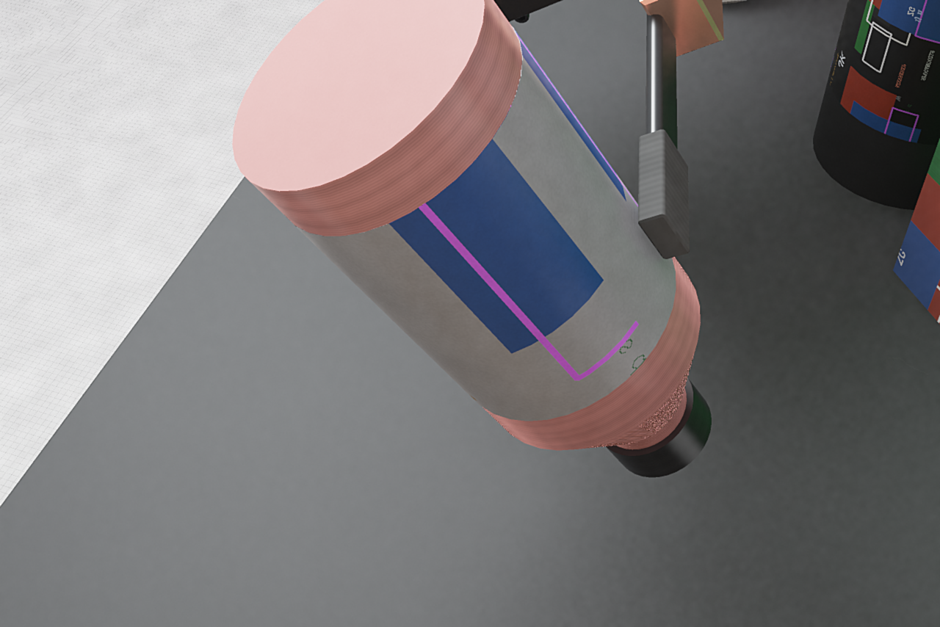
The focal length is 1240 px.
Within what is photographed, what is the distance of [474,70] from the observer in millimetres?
235

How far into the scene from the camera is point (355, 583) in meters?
0.459

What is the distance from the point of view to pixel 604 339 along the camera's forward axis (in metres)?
0.281

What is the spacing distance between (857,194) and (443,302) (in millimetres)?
400

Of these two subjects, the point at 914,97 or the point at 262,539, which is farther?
the point at 914,97

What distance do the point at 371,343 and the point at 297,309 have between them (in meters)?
0.040

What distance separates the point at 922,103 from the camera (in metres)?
0.557

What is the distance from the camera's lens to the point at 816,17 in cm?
71.2

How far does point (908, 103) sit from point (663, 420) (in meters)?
0.304

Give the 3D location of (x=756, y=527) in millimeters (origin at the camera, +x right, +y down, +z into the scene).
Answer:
(110, 82, 476)

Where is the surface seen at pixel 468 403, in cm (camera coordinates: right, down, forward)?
(0.0, 3.7, 51.7)

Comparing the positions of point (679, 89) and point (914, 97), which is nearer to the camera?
point (914, 97)

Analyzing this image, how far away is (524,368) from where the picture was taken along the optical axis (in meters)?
0.280

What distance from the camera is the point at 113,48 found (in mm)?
1977

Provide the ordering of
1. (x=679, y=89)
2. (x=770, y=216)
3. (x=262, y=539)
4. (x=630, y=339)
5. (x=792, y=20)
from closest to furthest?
(x=630, y=339) < (x=262, y=539) < (x=770, y=216) < (x=679, y=89) < (x=792, y=20)

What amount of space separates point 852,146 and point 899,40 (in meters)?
0.065

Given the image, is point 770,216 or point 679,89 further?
point 679,89

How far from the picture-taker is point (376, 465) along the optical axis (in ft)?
1.625

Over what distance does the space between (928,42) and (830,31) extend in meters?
0.172

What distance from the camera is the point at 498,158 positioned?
244 millimetres

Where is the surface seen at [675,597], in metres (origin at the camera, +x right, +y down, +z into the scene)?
(0.075, 0.104, 0.455)

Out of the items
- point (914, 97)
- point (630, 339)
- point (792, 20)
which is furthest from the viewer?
point (792, 20)

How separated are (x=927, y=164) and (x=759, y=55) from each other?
0.140m
